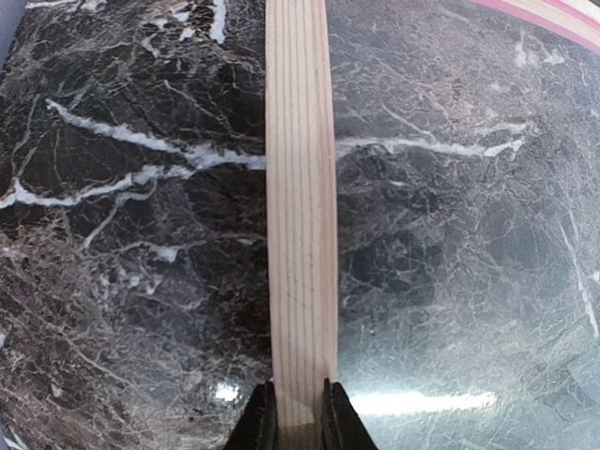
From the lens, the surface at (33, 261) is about 119 mm away.
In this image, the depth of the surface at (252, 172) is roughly 120 mm.
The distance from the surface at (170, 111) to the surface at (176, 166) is 24 mm.
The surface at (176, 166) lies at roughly 119 mm from the camera.
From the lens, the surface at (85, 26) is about 116 mm away.
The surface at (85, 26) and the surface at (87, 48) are 15 mm apart.
